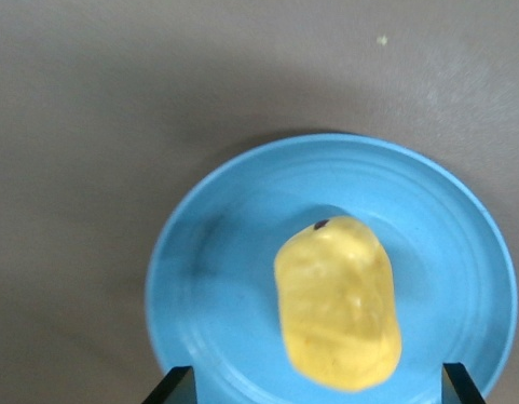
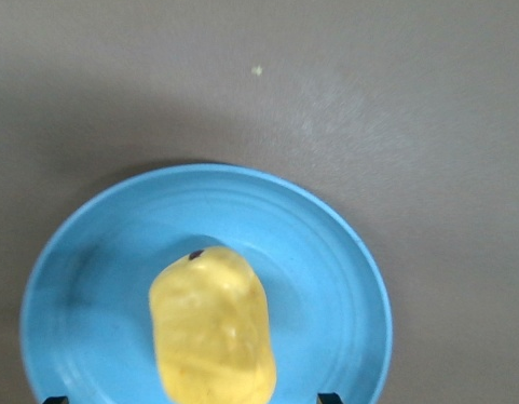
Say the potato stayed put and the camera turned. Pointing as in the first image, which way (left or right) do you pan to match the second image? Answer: Right.
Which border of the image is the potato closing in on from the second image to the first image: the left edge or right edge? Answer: Right edge.
